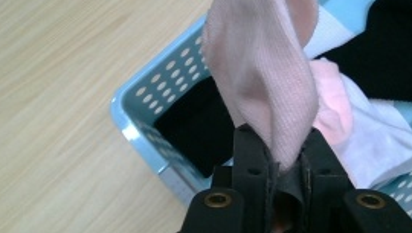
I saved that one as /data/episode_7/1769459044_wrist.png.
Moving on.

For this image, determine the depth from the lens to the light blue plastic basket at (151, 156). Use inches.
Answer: ~9.1 in.
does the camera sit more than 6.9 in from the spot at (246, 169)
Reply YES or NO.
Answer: NO.
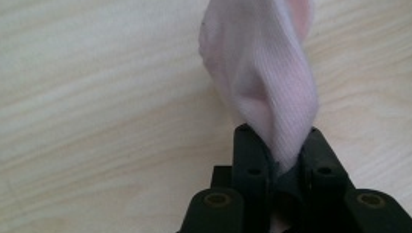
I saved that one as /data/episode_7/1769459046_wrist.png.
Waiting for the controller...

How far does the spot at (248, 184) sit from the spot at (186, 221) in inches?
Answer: ~0.8 in.
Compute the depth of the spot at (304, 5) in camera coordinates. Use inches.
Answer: ~3.7 in.
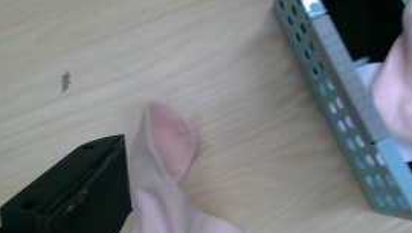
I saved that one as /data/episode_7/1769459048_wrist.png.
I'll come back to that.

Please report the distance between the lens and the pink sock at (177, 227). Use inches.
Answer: ~9.6 in.
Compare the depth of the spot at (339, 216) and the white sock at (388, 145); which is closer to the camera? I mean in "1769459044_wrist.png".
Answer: The spot at (339, 216).
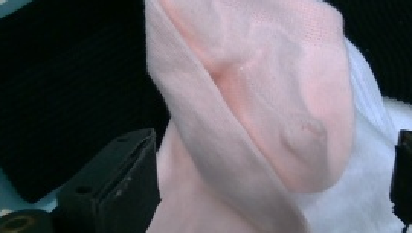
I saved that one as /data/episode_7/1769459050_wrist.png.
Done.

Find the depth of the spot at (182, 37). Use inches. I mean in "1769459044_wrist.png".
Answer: ~9.9 in.
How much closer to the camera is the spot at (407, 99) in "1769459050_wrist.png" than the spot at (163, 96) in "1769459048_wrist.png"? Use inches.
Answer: 4.8 in.
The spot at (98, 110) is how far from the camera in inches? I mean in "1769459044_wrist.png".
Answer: ~13.2 in.
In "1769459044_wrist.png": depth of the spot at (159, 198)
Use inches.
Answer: ~12.1 in.
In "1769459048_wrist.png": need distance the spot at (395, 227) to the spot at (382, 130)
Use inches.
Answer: ~4.6 in.
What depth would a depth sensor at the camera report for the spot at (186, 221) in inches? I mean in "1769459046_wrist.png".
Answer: ~2.6 in.
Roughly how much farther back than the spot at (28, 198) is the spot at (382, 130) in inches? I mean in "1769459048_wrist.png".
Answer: ~4.2 in.
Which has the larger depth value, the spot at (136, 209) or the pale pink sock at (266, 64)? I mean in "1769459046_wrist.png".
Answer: The spot at (136, 209).
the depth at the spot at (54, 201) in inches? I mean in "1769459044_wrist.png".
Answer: ~12.6 in.
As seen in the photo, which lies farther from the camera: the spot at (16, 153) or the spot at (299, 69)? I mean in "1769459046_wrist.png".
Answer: The spot at (16, 153).
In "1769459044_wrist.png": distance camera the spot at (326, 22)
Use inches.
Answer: ~12.6 in.
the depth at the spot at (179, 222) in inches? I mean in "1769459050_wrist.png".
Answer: ~5.6 in.
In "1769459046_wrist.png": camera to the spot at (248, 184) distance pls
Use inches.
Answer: ~3.1 in.
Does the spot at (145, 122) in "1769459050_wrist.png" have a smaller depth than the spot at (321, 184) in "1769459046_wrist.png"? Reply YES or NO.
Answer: NO.
